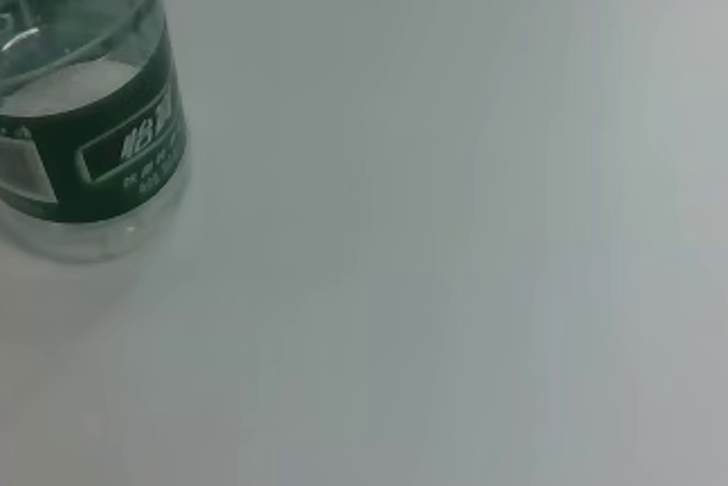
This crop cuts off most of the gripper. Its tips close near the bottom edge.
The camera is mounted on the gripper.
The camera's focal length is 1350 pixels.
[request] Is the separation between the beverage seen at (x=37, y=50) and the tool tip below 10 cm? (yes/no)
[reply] No
